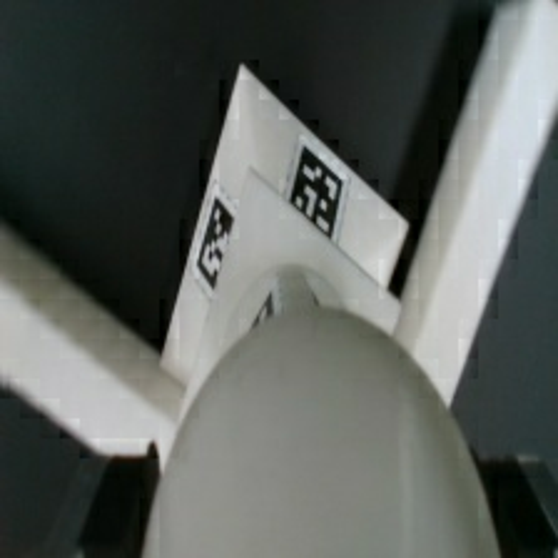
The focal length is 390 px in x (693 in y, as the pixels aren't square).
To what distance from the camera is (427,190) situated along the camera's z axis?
18.6 cm

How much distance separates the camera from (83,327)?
0.178 m

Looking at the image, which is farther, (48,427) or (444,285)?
(48,427)

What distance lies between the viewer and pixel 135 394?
6.66 inches

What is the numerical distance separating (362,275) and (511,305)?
0.109 m

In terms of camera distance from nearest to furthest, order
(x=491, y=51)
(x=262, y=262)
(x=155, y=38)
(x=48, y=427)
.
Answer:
(x=262, y=262) < (x=491, y=51) < (x=155, y=38) < (x=48, y=427)

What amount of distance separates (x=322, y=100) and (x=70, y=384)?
0.129 m

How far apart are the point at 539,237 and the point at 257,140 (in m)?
0.137

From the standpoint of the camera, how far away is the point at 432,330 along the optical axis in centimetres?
16.3

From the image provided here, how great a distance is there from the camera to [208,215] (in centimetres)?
17.8

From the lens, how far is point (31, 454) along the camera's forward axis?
20.0cm

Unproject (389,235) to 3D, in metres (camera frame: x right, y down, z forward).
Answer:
(0.048, -0.010, 0.178)

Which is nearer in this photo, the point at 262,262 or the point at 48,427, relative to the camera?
the point at 262,262

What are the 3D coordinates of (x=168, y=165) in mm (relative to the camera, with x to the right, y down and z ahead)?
(-54, -29, 184)

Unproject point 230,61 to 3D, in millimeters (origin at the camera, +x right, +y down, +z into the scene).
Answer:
(-24, -54, 178)

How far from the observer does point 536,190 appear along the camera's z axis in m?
0.187

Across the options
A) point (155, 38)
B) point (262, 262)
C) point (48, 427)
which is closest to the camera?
point (262, 262)

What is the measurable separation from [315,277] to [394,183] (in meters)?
0.077

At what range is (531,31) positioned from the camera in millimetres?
149

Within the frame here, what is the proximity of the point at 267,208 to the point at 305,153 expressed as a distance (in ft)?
0.178

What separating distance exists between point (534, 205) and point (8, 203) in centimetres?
24.8

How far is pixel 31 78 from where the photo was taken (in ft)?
0.584
